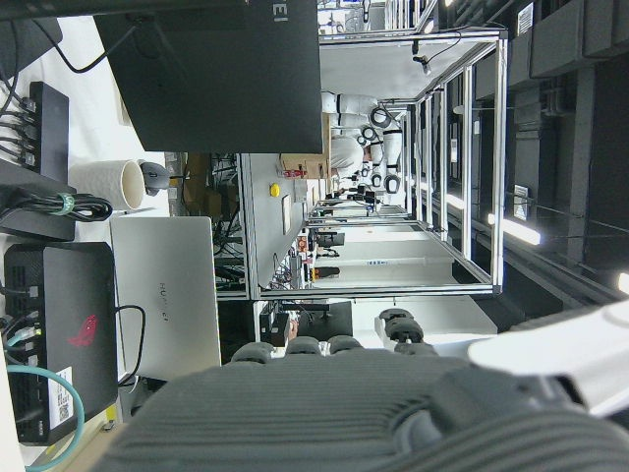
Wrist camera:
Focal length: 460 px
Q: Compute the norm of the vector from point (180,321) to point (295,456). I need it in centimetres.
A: 82.7cm
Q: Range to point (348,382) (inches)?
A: 3.6in
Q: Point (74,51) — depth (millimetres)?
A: 708mm
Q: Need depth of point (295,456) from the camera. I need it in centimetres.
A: 7.5cm
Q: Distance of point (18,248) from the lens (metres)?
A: 0.616m
